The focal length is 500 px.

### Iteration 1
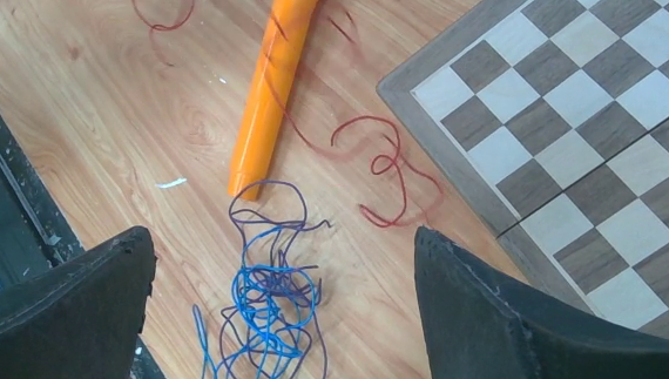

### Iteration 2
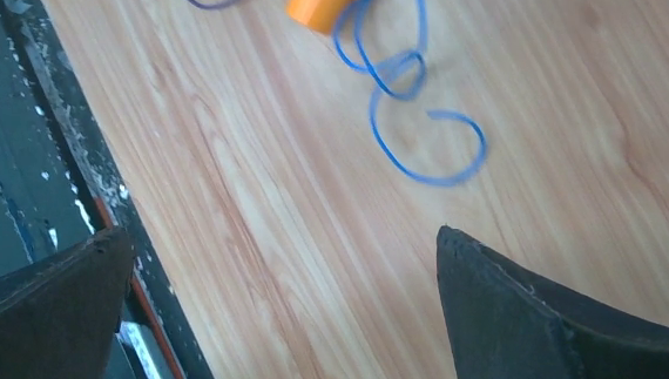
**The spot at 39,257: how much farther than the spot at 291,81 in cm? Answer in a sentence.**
That's about 8.0 centimetres.

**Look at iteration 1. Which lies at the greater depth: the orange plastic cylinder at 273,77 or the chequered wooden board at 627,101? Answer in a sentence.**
The more distant is the orange plastic cylinder.

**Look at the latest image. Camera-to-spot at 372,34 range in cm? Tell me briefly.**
Around 24.2 centimetres.

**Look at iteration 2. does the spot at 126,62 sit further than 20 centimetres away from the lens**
yes

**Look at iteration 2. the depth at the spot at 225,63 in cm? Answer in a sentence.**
The camera is 27.3 centimetres from the spot at 225,63.

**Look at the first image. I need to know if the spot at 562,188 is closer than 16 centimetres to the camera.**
no

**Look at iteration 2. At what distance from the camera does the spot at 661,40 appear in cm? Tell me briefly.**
Approximately 20.4 centimetres.

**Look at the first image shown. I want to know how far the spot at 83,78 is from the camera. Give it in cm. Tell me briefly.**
51.7 centimetres from the camera.

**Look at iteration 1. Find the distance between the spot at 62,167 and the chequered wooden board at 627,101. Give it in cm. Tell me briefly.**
Roughly 50.0 centimetres in a straight line.

